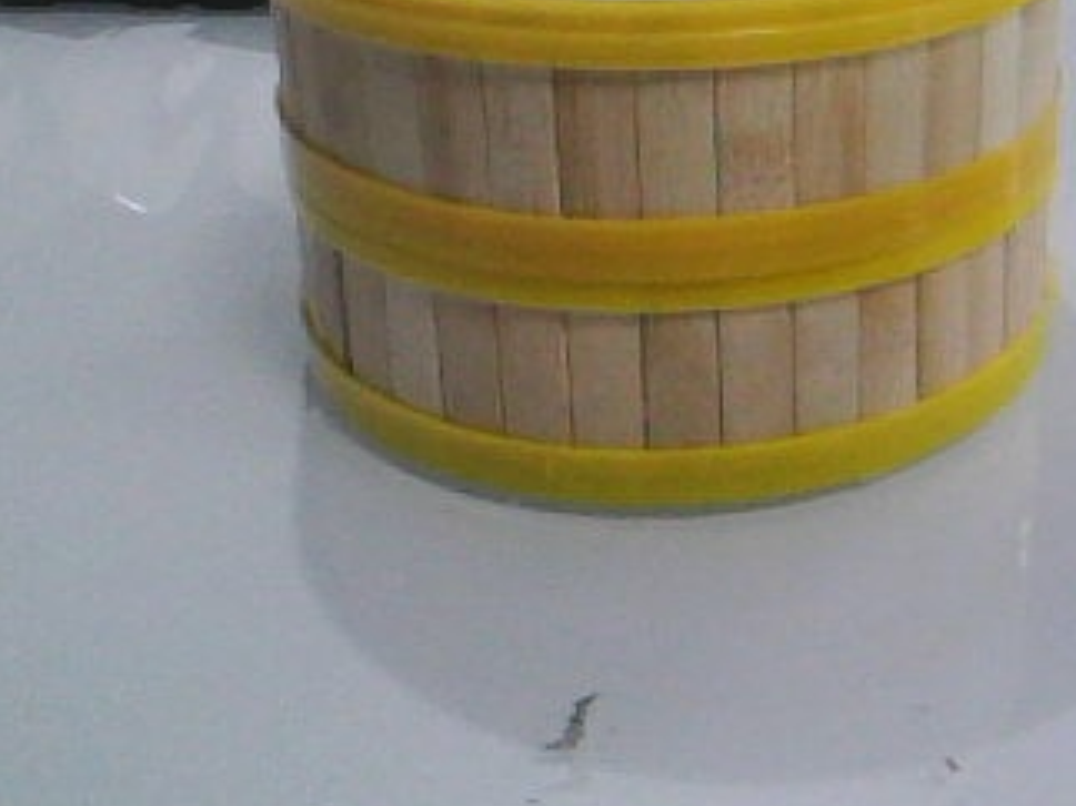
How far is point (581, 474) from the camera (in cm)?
39.7
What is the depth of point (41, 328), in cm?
49.6
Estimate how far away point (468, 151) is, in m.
0.373
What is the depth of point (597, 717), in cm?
34.0
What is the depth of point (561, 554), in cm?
39.2
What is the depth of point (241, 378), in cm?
46.8
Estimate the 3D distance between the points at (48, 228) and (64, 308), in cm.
6.4
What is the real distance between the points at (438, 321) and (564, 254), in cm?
4.3
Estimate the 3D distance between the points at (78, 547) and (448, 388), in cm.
9.5
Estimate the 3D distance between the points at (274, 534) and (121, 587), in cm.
3.6
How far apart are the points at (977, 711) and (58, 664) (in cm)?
19.8
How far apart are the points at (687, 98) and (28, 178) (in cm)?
35.1
